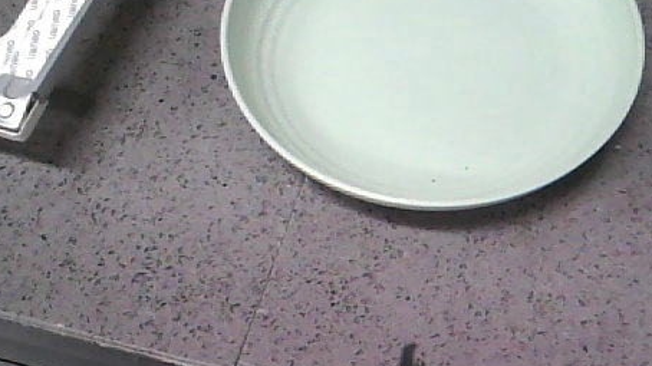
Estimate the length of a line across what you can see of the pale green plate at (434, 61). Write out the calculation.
True size ~ 19.4 cm
Opposite edges: (223, 60), (642, 60)
Size in the image = 642 - 223 = 419 px
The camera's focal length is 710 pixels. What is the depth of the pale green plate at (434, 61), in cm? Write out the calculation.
Depth = focal length * true size / size in the image = 710 * 19.4 / 419 = 32.9 cm
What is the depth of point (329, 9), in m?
0.372
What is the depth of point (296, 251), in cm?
31.4
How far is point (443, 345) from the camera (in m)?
0.294
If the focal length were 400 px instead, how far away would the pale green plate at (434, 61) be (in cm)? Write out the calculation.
Depth = focal length * true size / size in the image = 400 * 19.4 / 419 = 18.5 cm
